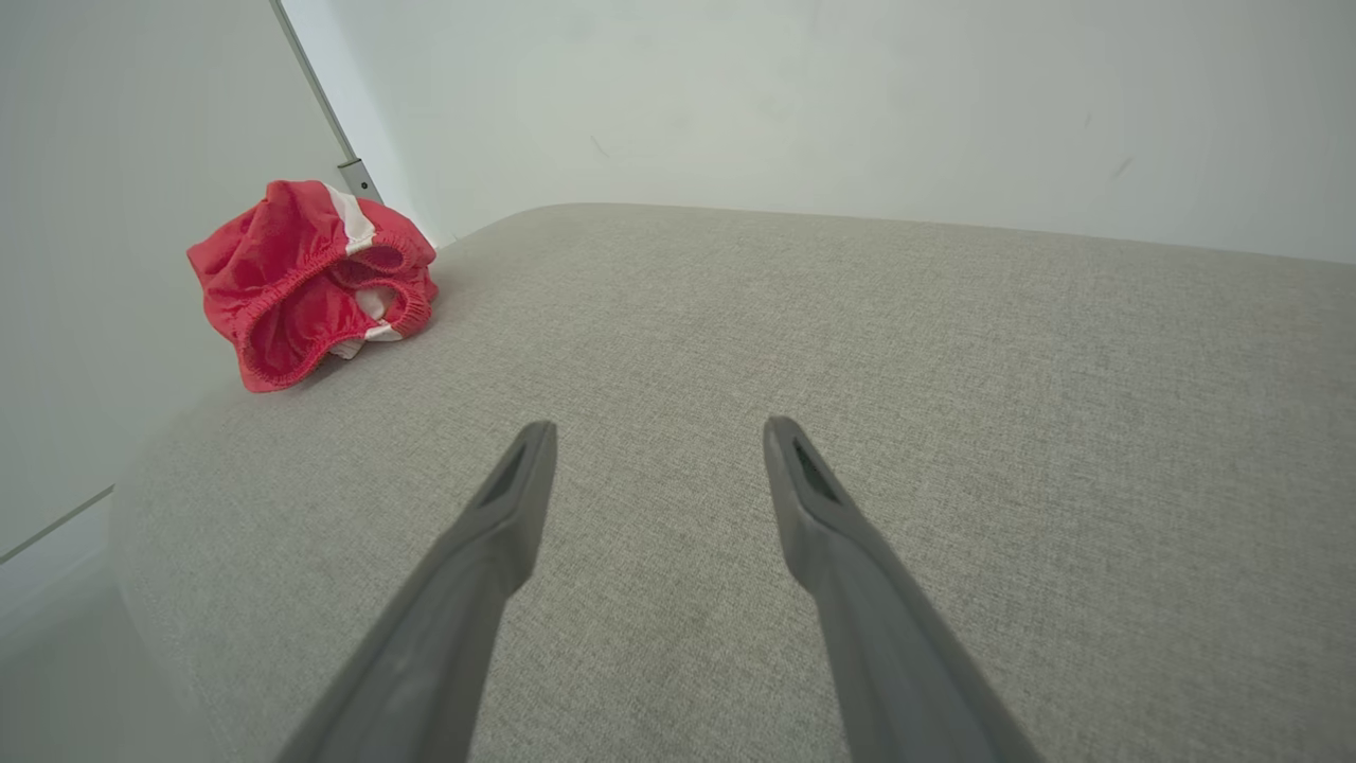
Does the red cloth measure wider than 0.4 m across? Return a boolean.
false
